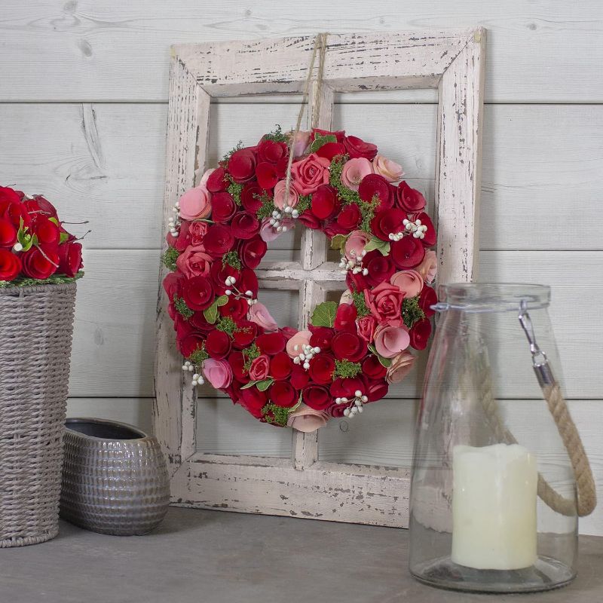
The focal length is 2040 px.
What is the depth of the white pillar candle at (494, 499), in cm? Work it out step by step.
Endpoints: (494, 444), (494, 570)
Actual size ≈ 13.5 cm
Apparent size = 570 - 444 = 126 px
Distance from the camera = focal length × actual size / apparent size = 2040 × 13.5 / 126 = 218.6 cm
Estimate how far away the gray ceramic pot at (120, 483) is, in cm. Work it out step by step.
Endpoints: (114, 421), (114, 535)
Actual size ≈ 13.4 cm
Apparent size = 535 - 421 = 114 px
Distance from the camera = focal length × actual size / apparent size = 2040 × 13.4 / 114 = 239.8 cm
